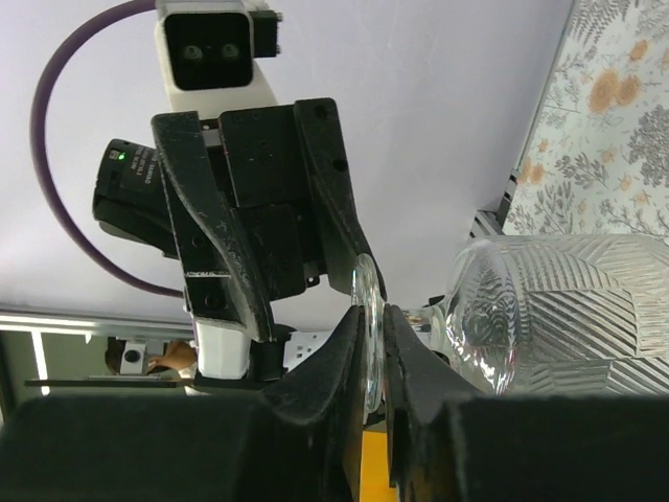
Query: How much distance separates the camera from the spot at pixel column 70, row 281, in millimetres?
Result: ~819 millimetres
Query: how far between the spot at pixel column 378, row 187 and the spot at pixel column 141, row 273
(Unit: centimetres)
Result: ~43.6 centimetres
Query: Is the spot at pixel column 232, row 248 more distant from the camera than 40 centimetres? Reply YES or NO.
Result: NO
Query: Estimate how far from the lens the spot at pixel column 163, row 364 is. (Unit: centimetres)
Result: ~85.8 centimetres
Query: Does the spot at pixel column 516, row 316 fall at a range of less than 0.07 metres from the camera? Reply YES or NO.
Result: NO
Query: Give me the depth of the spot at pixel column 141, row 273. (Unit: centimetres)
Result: ~81.4 centimetres
